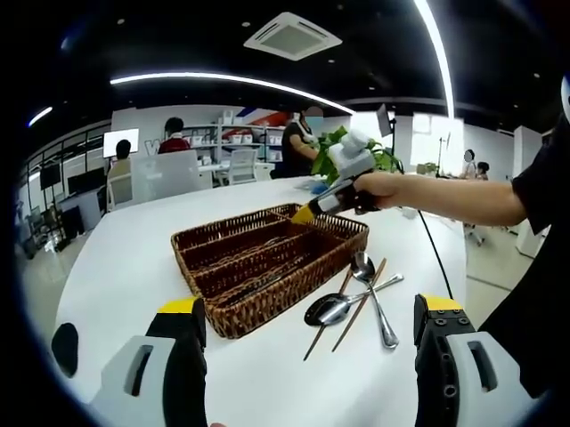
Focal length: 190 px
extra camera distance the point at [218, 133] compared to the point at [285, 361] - 324.4 cm
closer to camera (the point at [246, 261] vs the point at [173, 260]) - The point at [246, 261]
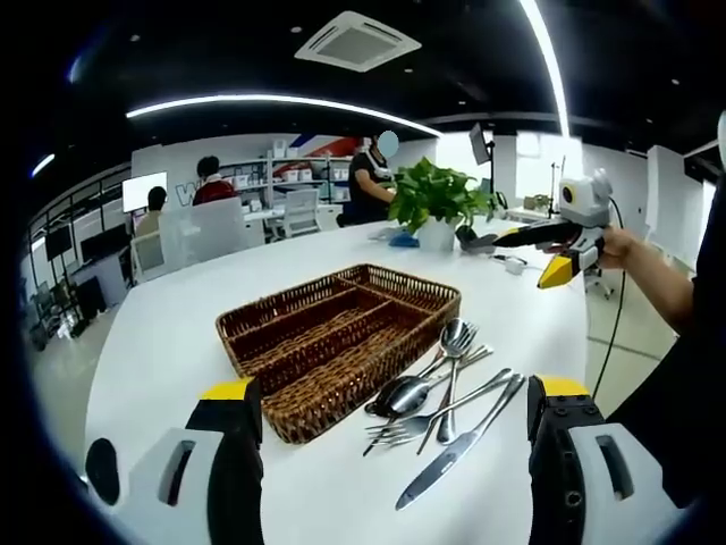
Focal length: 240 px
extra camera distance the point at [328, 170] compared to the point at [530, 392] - 387.1 cm
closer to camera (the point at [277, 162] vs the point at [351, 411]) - The point at [351, 411]
